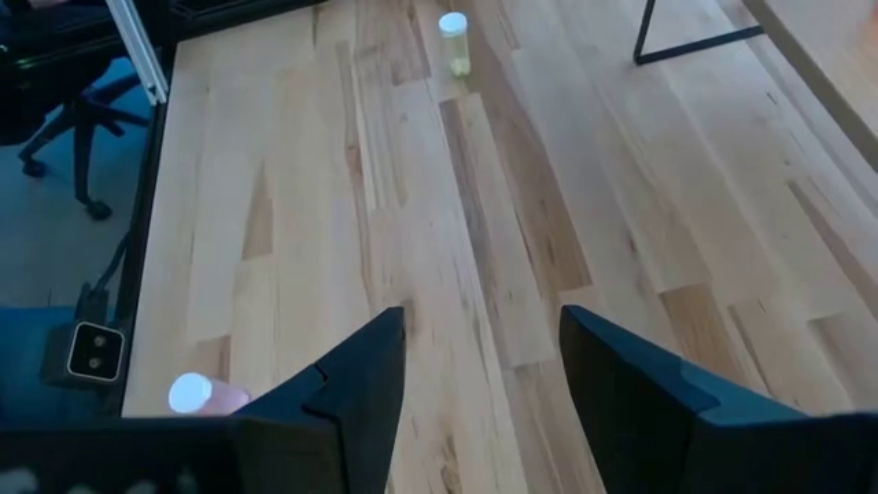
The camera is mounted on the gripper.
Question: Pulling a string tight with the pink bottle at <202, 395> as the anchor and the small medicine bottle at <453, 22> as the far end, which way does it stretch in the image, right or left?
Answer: right

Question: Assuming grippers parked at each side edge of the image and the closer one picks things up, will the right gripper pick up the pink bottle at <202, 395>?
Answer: no

